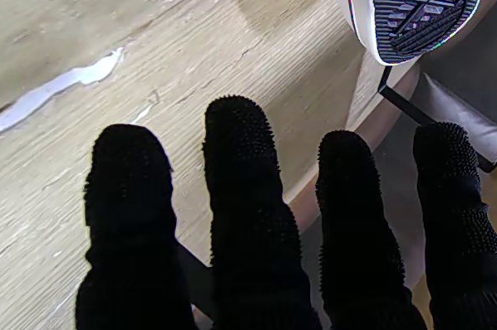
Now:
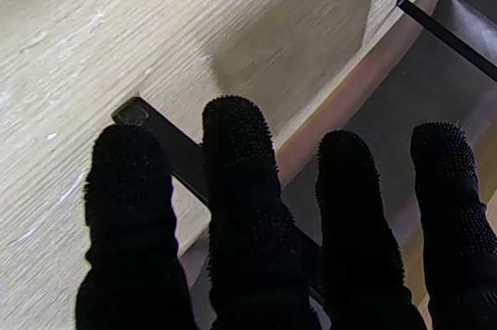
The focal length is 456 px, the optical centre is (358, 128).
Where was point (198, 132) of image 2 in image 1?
[189, 229]
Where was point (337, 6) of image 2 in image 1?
[323, 102]
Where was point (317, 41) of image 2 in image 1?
[304, 134]
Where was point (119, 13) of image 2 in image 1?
hidden
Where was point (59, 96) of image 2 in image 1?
[70, 218]
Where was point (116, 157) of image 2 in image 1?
on the gripper
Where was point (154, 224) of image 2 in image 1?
on the gripper
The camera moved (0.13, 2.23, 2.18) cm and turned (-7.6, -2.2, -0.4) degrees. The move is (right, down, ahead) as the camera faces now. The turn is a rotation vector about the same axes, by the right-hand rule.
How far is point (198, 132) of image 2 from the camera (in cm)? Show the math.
In image 1: (189, 229)
Lens distortion: small
Without the rotation = (189, 229) rotated by (7.6, 2.2, 0.4) degrees = (211, 165)
Parallax in y = 165 - 132 = 33 px
Pixels from centre = 165 - 128 = 37 px
Depth = (focal length * move down - pixels from centre * move ahead) / parallax = (456 * 2.23 - 37 * 2.18) / 33 = (1016.88 - 80.66) / 33 = 936.22 / 33 = 28.4 cm
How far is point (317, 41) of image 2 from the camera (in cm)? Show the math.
In image 1: (304, 134)
Lens distortion: small
Without the rotation = (304, 134) rotated by (7.6, 2.2, 0.4) degrees = (322, 73)
Parallax in y = 73 - 41 = 32 px
Pixels from centre = 73 - 128 = -55 px
Depth = (focal length * move down - pixels from centre * move ahead) / parallax = (456 * 2.23 - (-55) * 2.18) / 32 = (1016.88 - (-119.9)) / 32 = 1136.78 / 32 = 35.5 cm
